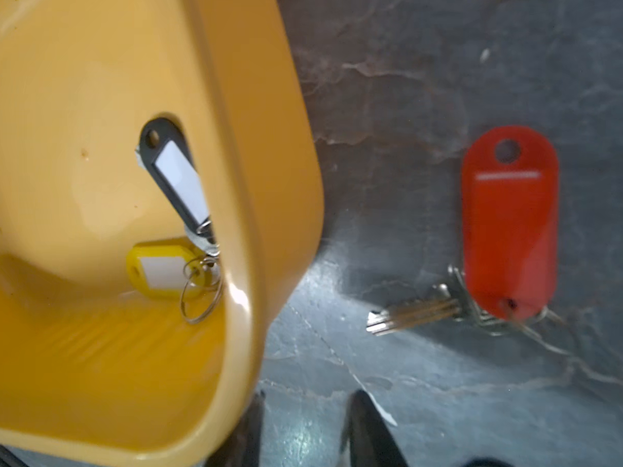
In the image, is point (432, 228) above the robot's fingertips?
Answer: yes
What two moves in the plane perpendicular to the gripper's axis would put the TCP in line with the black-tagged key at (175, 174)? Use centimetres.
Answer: left 4.8 and up 4.1
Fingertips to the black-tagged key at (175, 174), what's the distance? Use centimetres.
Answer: 8.2
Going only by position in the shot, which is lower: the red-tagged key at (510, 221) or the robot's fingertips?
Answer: the robot's fingertips
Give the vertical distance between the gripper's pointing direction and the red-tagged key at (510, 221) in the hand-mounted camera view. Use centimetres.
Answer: up 4.2
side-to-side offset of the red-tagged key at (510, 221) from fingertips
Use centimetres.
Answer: right 5.4
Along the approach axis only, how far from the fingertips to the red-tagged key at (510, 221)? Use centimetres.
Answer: 1.9
